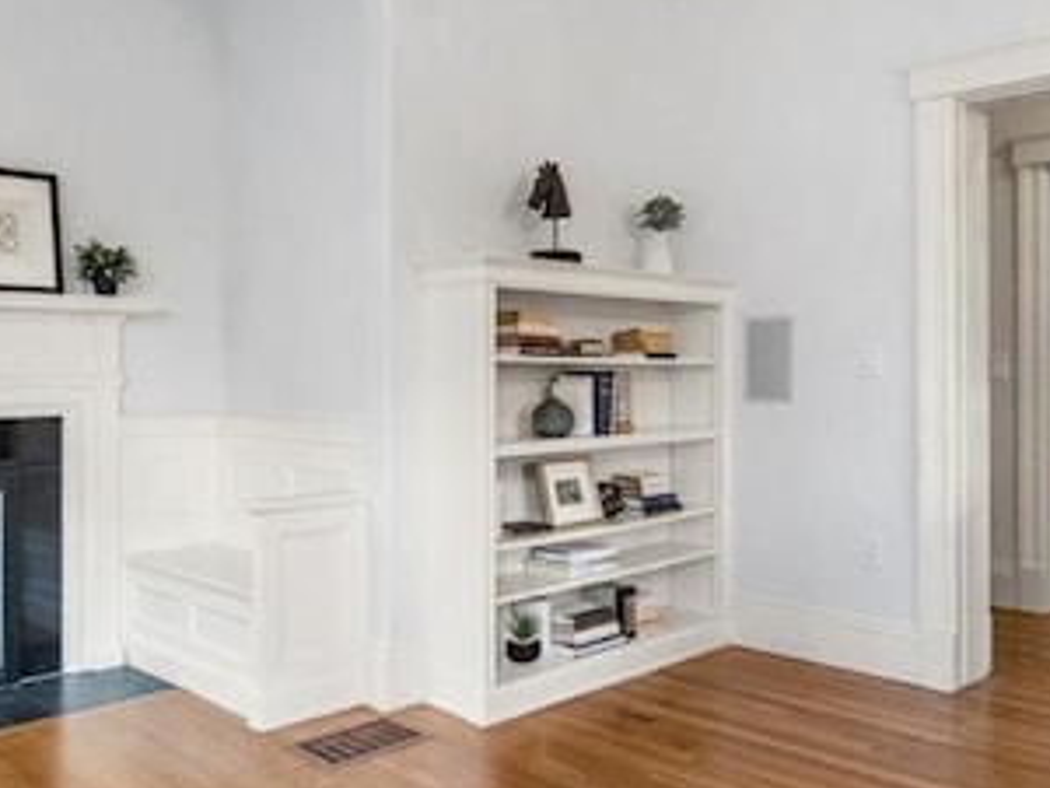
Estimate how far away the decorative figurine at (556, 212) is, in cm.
381.1
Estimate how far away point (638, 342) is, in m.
4.15
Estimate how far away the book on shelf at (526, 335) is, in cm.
368.4
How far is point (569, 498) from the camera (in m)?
3.94
